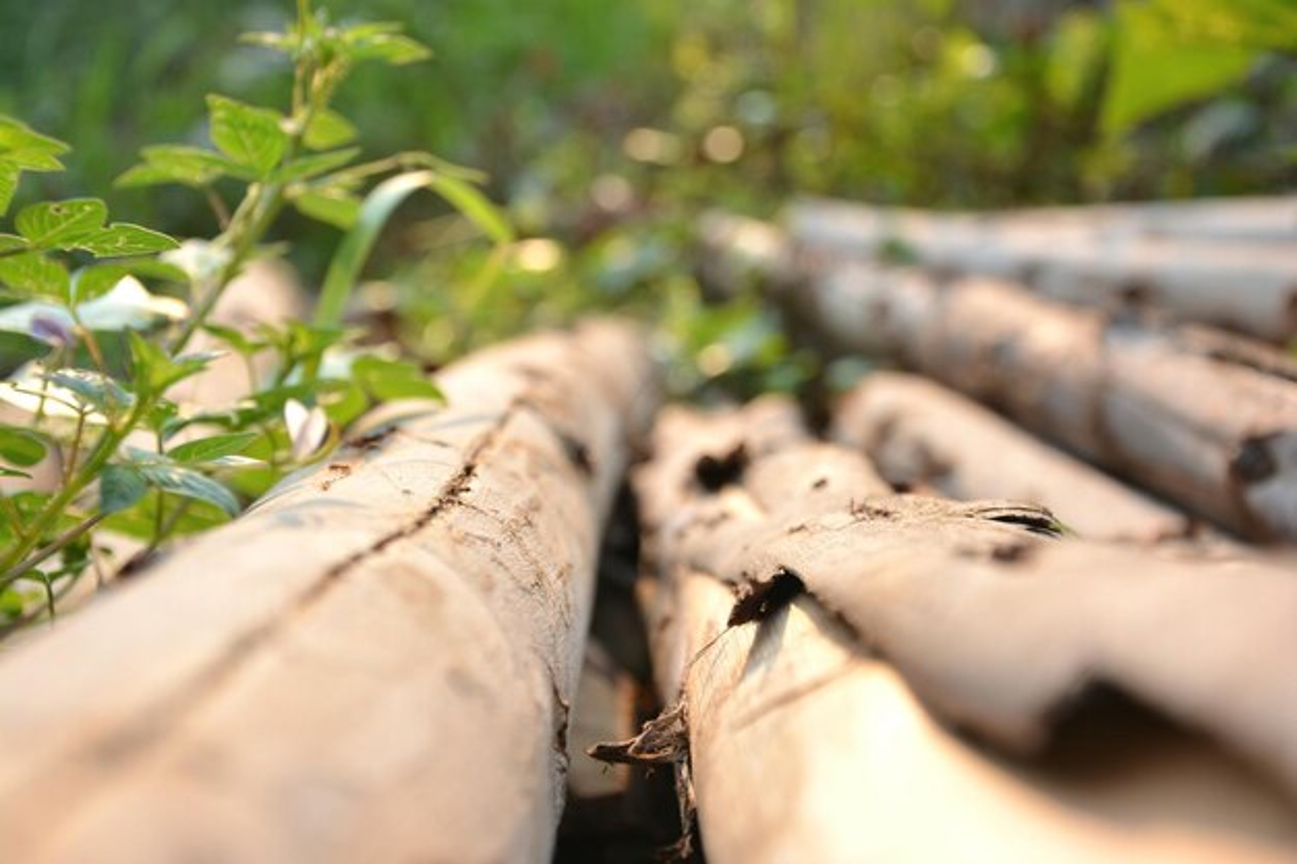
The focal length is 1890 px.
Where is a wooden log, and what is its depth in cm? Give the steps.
Location: (989, 458)
Endpoints: (840, 400), (1188, 533)
Span in pixels = sqrt((1188 - 840)**2 + (533 - 400)**2) = 373 px
Actual span ~ 25.0 cm
Distance = focal length * actual span / span in pixels = 1890 * 25.0 / 373 = 126.7 cm
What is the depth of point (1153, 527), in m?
1.118
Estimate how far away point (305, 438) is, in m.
0.938
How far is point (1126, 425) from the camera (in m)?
1.204
